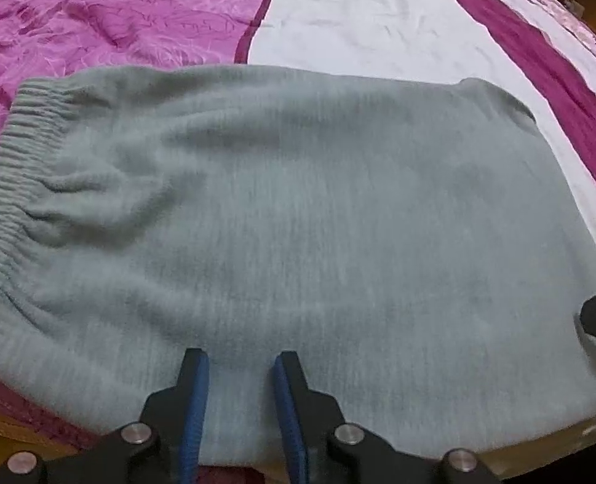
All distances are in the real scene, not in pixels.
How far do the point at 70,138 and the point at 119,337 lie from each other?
0.089 metres

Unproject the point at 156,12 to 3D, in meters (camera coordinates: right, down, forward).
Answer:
(-0.115, -0.206, 0.271)

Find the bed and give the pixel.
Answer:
(143, 5)

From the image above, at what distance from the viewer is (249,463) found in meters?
0.104

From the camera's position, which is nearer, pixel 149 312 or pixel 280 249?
pixel 149 312

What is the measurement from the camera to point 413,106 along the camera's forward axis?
191mm

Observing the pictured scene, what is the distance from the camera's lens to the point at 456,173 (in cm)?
17.9

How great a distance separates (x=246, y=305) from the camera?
125 mm

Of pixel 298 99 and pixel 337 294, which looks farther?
pixel 298 99

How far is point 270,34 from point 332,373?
26.0 centimetres

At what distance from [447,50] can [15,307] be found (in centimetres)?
38.5

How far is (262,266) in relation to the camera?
5.26 inches

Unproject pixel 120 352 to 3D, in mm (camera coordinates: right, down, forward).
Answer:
(-56, 35, 106)

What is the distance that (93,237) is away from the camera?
12.1 cm

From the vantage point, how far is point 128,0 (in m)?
0.302

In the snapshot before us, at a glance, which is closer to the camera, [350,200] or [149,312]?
[149,312]

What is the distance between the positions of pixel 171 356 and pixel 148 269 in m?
0.032

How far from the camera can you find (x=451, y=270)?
0.149 metres
